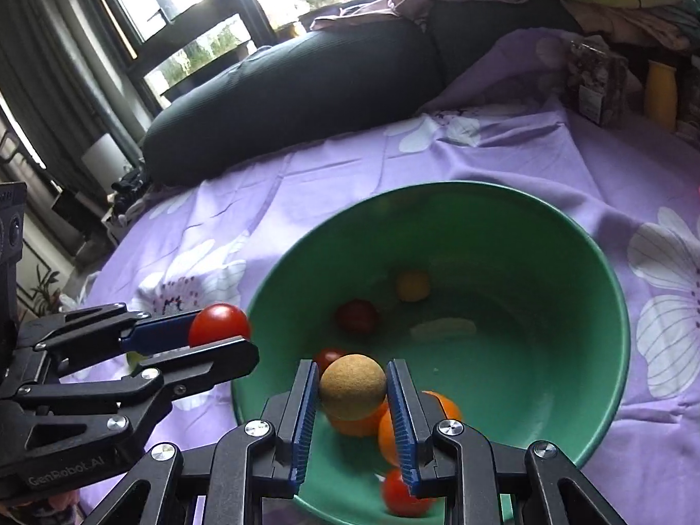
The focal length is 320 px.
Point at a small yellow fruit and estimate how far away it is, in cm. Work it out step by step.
Location: (412, 285)
Opposite edges: (395, 286), (430, 286)
Apparent size = 430 − 395 = 35 px
Actual size ≈ 2.6 cm
Distance = focal length × actual size ÷ apparent size = 320 × 2.6 ÷ 35 = 23.8 cm
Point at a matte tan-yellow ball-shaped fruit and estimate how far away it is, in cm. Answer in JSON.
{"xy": [352, 387], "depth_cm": 10.9}
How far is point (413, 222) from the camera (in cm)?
21.9
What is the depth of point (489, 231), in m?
0.19
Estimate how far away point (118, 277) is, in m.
0.49
